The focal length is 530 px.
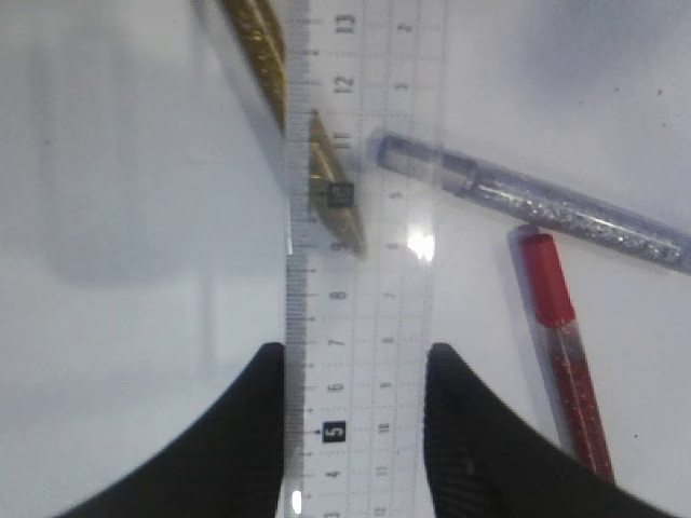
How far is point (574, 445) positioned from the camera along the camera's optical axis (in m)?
0.217

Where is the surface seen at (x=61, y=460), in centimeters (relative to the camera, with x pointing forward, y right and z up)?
(20.1, -10.7, -8.2)

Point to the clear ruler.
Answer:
[362,271]

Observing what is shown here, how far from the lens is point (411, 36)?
10.8 centimetres

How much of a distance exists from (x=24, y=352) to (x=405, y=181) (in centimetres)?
15.7

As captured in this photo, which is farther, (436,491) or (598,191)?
(598,191)

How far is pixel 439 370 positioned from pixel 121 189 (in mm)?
128

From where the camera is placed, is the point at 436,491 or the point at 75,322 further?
the point at 75,322

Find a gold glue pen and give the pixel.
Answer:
(325,178)

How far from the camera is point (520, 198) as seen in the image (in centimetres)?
19.3

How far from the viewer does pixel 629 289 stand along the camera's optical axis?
0.683ft

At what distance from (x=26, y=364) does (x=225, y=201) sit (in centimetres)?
9.2

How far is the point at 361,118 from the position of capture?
0.108m

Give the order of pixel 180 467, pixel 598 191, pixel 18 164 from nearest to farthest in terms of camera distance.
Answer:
pixel 180 467 → pixel 18 164 → pixel 598 191

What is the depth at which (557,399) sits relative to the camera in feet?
0.708

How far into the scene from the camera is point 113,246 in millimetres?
184

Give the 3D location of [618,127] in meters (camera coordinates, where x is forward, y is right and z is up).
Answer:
(0.192, 0.097, 0.041)

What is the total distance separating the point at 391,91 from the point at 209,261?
105 mm

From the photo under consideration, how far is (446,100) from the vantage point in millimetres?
183
